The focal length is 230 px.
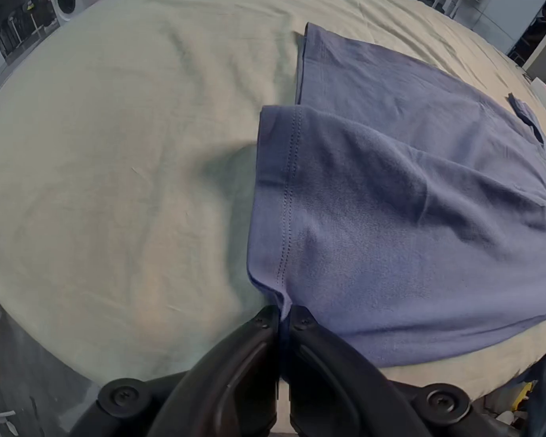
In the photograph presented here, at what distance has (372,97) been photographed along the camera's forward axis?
0.563 ft

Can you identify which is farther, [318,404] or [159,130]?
[159,130]

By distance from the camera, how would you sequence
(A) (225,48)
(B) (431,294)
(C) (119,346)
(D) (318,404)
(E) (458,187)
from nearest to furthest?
(D) (318,404)
(C) (119,346)
(B) (431,294)
(E) (458,187)
(A) (225,48)

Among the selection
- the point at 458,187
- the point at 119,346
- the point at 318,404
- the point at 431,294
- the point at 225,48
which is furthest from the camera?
the point at 225,48

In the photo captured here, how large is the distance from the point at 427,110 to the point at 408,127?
4.9cm

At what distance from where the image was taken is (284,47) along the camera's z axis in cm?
18.9

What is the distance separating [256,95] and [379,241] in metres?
0.140

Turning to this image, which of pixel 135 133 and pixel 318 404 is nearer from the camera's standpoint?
pixel 318 404

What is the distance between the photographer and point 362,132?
0.425 ft

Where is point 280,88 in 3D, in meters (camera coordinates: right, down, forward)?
(0.005, -0.106, 0.164)

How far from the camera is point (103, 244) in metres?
0.116

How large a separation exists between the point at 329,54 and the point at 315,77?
1.88 inches

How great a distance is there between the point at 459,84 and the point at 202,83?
1.072ft

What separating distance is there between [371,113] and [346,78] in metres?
0.046

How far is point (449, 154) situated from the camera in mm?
159

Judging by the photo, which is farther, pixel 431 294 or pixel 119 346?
pixel 431 294

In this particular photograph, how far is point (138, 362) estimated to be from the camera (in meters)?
0.097

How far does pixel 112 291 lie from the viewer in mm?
108

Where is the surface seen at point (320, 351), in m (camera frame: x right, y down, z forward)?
(0.015, 0.046, 0.067)

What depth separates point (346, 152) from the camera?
0.428 feet

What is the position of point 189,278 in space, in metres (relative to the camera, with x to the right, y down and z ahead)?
(-0.045, 0.033, 0.114)

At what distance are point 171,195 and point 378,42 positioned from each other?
311 millimetres

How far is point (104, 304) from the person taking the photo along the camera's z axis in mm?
105
